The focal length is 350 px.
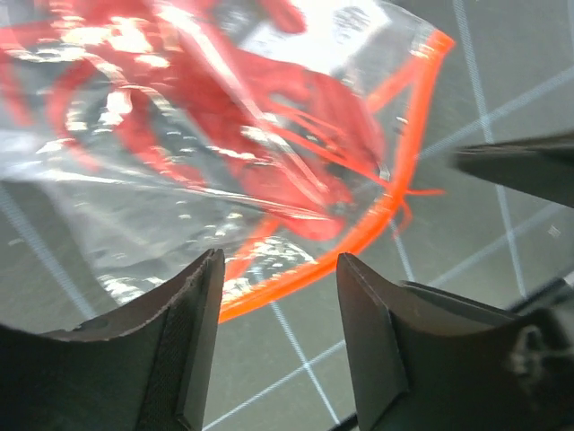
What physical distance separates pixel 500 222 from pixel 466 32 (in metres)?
0.158

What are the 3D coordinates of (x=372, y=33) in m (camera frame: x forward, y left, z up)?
(0.233, -0.057, 0.122)

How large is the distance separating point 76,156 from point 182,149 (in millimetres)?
58

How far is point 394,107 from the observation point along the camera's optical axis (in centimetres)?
25.0

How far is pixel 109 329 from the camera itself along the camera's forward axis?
72mm

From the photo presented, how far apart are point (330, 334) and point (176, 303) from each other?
208 mm

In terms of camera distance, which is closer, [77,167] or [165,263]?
[77,167]

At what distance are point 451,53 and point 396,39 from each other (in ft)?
0.156

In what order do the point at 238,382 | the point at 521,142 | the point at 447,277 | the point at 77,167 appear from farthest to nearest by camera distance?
the point at 447,277
the point at 238,382
the point at 77,167
the point at 521,142

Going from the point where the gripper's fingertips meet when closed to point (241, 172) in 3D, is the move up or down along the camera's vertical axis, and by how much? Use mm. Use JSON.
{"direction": "up", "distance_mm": 47}

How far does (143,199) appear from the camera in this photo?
0.214m

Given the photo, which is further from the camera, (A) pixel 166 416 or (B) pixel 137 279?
(B) pixel 137 279

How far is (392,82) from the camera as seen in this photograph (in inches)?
9.67

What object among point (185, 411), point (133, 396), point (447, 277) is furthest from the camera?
point (447, 277)

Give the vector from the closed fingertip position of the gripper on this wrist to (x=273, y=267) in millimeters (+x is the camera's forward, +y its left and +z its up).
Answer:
(100, 7, -17)

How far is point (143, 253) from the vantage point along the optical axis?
0.221 m

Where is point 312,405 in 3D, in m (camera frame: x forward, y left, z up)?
(0.287, -0.020, -0.154)

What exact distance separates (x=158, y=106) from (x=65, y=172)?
64mm

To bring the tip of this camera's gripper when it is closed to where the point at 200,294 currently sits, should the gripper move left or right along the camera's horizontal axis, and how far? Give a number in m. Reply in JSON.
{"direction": "left", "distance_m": 0.024}

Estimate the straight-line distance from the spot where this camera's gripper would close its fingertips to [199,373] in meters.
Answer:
0.056

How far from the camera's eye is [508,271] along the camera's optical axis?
322mm

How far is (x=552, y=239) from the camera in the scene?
330 millimetres

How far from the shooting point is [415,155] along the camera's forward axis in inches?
10.41

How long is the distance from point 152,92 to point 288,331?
18.7cm

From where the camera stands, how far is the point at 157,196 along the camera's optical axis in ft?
0.708

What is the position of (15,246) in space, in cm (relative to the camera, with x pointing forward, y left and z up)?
(19.8, 15.5, -1.7)

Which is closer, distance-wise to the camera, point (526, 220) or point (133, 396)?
point (133, 396)
